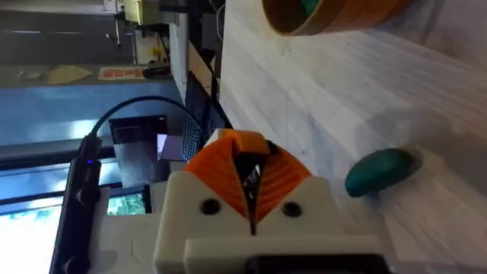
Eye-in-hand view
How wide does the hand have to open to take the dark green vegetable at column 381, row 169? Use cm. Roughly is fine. Best guess: 3cm.
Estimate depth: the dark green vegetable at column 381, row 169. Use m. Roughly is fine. Somewhere near 0.25m.
